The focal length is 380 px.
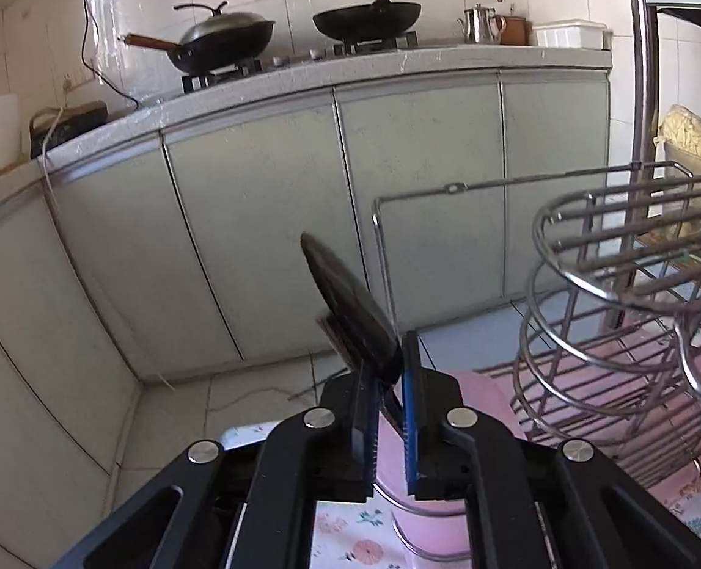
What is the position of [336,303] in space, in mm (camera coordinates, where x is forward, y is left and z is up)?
(106, 4, -5)

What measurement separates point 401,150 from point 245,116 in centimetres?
35.4

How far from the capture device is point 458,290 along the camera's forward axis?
1.038 metres

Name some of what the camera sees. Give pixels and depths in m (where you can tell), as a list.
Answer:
- black spoon-like utensil (345, 304): 0.105 m
- wire utensil rack (666, 274)

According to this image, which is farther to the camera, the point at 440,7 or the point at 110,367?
the point at 440,7

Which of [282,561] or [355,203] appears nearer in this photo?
[282,561]

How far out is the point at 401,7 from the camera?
0.778 metres

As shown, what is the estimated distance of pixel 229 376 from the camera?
1.092m

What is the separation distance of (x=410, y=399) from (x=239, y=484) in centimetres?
4.5

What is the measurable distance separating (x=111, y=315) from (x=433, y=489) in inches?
43.06

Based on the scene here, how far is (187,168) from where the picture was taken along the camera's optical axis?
0.753 metres

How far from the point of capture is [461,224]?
924 mm

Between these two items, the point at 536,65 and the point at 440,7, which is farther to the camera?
the point at 440,7

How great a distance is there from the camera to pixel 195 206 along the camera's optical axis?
0.799m

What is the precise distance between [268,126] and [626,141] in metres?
0.945

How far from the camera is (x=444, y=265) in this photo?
3.230ft

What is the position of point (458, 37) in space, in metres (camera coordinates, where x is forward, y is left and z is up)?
(1.143, -0.383, 0.918)

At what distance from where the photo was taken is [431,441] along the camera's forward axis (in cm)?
7.8
